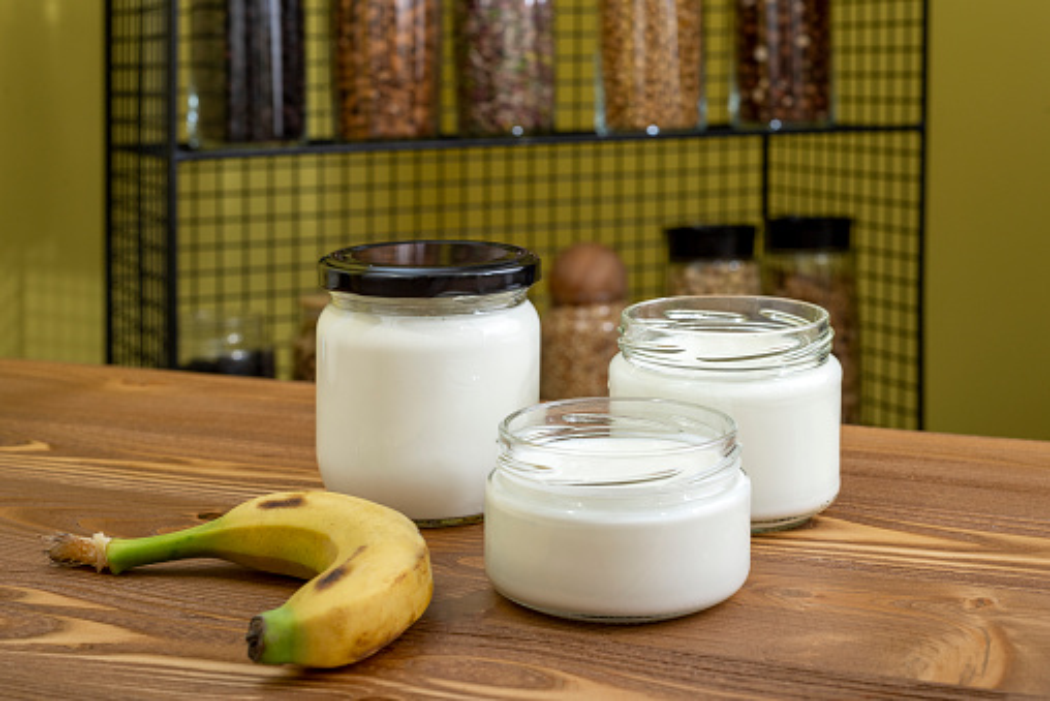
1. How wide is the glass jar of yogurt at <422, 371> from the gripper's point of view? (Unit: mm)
My estimate is 84 mm.
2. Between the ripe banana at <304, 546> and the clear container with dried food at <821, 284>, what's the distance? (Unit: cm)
Looks like 88.2 cm.
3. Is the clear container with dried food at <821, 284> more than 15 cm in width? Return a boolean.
False
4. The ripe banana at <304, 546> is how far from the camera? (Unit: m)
Approximately 0.794 m.
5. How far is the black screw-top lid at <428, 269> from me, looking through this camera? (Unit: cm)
That's 83.8 cm.
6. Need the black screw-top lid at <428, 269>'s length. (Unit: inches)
Somewhere around 3.2 in.
